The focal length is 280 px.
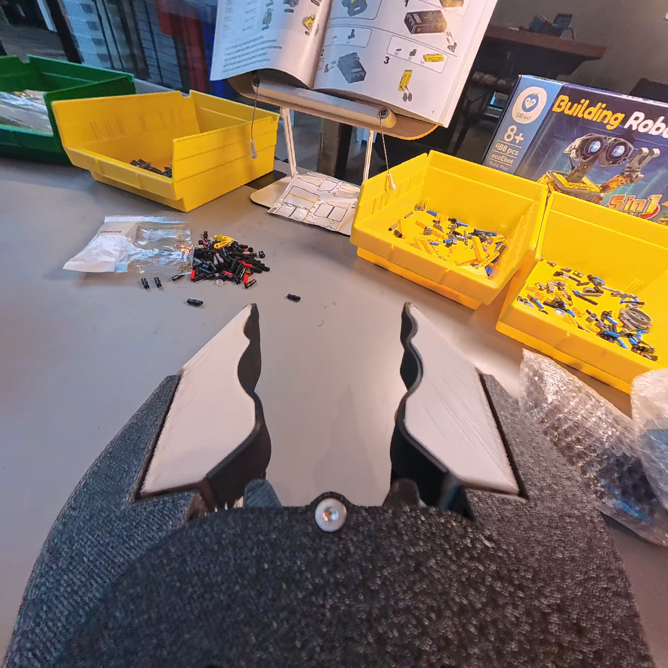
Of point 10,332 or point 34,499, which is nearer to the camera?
point 34,499

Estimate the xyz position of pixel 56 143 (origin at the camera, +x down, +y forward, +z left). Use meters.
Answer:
(-0.309, 0.455, 0.451)

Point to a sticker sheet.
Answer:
[314,202]

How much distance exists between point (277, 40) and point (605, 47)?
4.916 feet

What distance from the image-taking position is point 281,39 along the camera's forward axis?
0.349 meters

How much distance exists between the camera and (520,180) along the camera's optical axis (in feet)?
1.568

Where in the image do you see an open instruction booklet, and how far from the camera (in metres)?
(343, 43), 0.348 metres

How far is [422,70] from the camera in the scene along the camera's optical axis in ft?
1.091

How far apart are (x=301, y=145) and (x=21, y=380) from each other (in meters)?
3.615

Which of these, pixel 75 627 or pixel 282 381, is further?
pixel 282 381

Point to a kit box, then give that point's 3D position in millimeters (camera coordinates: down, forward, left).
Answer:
[585, 119], at (-312, 407, -366)

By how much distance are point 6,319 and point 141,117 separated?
17.81 inches

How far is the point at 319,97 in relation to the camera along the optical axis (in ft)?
1.232

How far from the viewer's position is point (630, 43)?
108.1 centimetres

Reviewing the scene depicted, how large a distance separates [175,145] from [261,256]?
0.179m

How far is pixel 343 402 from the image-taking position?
10.05 inches

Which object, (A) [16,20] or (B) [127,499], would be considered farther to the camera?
(A) [16,20]

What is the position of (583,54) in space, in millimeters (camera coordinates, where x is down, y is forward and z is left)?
(-1089, 1093, -972)

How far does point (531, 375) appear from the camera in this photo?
0.844ft

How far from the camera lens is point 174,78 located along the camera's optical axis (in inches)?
161.90
